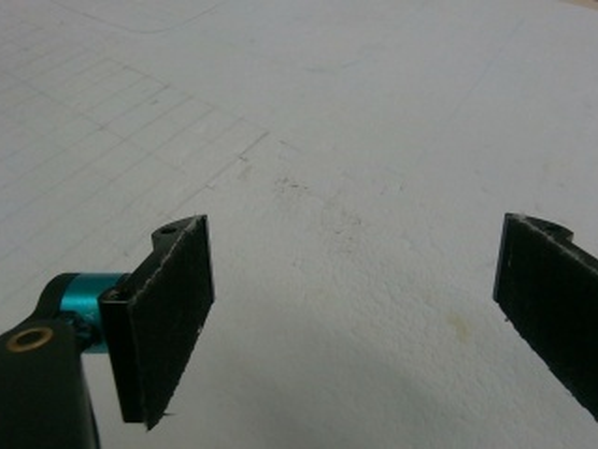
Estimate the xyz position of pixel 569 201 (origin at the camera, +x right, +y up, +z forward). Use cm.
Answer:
(12.4, 1.1, 18.1)

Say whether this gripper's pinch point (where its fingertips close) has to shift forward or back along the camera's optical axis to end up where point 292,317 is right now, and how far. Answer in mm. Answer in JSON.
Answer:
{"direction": "forward", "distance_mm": 37}

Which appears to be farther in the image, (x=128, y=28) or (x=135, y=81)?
(x=128, y=28)

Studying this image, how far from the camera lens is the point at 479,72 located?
0.822ft

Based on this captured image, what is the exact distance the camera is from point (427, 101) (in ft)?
0.758

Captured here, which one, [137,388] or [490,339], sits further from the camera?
[490,339]

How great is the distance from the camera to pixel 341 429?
0.125 metres

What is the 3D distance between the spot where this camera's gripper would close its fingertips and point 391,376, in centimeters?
5.3

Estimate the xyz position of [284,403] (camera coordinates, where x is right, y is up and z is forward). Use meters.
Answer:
(-0.004, -0.057, 0.130)

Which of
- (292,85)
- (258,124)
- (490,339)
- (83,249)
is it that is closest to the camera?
(490,339)

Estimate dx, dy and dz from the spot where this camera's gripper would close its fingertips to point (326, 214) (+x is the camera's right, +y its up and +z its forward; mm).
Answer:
(0, 11, 68)

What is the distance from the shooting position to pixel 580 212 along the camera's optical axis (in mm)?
177

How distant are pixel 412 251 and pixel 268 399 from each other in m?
0.080

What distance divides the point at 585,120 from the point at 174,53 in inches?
10.01

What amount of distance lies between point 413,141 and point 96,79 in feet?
0.647

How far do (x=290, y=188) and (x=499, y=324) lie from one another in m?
0.104

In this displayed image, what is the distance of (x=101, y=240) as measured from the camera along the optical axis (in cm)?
17.4

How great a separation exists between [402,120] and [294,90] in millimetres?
67

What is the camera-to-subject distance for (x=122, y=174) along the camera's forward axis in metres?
0.199

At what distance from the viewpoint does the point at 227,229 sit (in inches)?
6.94

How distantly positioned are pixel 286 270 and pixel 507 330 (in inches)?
3.31

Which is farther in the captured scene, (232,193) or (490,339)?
(232,193)

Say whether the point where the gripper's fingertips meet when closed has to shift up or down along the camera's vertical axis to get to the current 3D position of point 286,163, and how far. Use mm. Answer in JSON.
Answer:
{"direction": "up", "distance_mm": 36}

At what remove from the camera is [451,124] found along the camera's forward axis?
218 mm

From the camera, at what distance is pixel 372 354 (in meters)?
0.139

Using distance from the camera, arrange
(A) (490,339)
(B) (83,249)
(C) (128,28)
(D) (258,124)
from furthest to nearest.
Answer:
(C) (128,28), (D) (258,124), (B) (83,249), (A) (490,339)

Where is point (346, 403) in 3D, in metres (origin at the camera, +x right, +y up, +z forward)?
(0.015, -0.057, 0.129)
